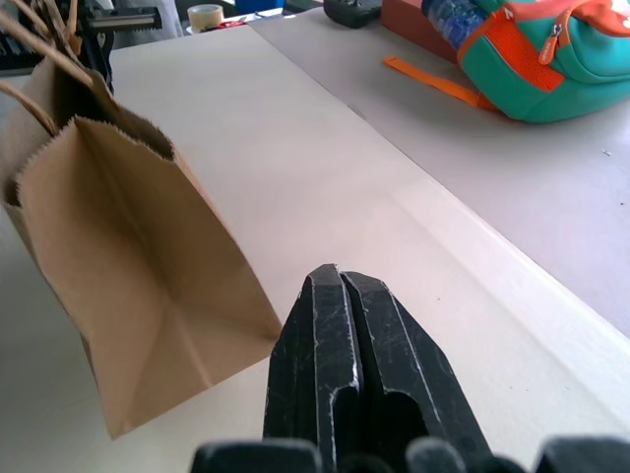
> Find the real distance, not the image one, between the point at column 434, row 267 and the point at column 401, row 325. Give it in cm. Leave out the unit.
24.9
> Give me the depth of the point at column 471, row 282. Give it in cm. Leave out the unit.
29.3
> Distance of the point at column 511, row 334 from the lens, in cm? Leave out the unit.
26.1
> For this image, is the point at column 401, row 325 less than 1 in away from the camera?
no
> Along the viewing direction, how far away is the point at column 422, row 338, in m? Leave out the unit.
0.067
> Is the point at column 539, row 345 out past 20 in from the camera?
no
